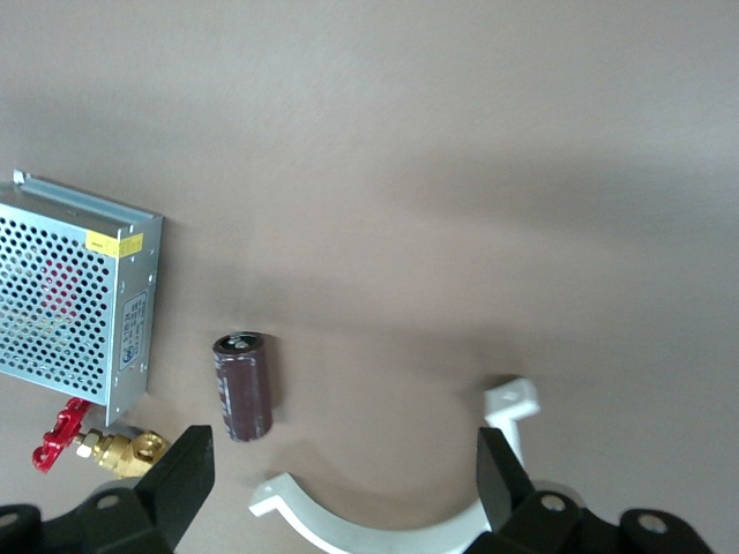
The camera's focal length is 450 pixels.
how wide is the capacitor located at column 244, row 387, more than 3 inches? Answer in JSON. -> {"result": false}
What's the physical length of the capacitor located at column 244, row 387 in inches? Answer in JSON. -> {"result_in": 2.6}
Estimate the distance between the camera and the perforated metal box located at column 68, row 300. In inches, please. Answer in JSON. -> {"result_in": 9.7}
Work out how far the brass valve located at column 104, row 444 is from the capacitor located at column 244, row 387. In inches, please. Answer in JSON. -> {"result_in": 4.8}
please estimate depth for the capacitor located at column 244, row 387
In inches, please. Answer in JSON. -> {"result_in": 10.4}
